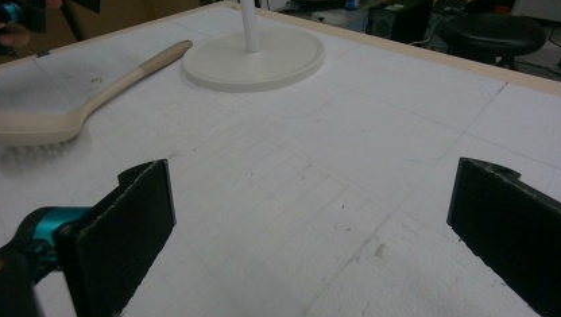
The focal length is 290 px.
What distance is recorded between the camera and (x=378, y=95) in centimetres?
33.7

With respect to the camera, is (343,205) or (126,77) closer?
(343,205)

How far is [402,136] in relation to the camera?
0.909 feet

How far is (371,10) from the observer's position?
158.8 centimetres

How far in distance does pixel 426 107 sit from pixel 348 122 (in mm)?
89

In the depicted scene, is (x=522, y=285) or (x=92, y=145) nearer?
(x=522, y=285)

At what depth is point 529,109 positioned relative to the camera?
297 millimetres

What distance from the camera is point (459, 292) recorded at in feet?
0.554

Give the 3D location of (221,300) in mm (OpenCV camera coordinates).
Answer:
(-35, 84, 174)

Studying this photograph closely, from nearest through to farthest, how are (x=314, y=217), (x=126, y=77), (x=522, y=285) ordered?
(x=522, y=285)
(x=314, y=217)
(x=126, y=77)

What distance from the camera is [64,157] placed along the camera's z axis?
0.287 metres

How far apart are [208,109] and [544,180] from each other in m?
0.316

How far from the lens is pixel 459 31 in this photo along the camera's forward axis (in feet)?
3.361

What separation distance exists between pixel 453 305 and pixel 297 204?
11.4cm

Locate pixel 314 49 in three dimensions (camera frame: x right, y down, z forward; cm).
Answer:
(4.9, -15.7, 42.1)

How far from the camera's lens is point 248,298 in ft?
0.569

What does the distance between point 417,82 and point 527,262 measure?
1.070ft

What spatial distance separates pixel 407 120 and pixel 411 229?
0.440ft

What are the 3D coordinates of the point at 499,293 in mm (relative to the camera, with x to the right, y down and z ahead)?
(125, 77, 167)

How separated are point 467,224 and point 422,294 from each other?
10.9 cm

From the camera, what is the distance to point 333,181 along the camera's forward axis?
0.240 meters

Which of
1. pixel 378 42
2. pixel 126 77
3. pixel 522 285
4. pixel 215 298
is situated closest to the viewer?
pixel 522 285
